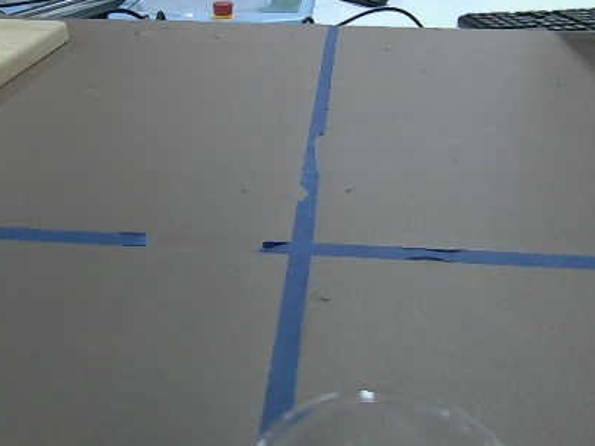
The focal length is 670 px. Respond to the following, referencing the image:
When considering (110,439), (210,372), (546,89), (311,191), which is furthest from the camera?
(546,89)

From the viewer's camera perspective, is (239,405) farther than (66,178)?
No

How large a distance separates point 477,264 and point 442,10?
942 mm

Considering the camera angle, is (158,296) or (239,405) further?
(158,296)

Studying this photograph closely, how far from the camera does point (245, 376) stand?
0.24 m

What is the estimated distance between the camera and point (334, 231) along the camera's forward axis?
32.2 centimetres

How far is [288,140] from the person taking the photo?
1.356ft

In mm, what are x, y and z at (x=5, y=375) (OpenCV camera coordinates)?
(-102, 53, 235)

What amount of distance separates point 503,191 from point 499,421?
0.17m

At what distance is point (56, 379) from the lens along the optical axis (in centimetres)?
23.3

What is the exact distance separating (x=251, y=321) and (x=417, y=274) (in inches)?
3.04

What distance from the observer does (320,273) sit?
11.47 inches

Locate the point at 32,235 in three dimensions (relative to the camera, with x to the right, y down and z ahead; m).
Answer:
(-0.124, 0.006, 0.314)

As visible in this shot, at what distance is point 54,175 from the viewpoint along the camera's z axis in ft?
1.21

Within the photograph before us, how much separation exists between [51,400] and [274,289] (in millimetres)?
97

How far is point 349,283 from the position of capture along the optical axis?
285mm

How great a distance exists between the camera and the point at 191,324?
0.853 ft

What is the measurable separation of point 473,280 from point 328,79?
26.6 centimetres

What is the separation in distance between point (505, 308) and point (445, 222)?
68mm

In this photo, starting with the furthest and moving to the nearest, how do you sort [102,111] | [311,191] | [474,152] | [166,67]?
[166,67], [102,111], [474,152], [311,191]

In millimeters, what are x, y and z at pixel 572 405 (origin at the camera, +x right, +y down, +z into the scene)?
(91, 61, 226)

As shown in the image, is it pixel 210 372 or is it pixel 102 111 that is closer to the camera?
pixel 210 372

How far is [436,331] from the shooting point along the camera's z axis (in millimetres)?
259
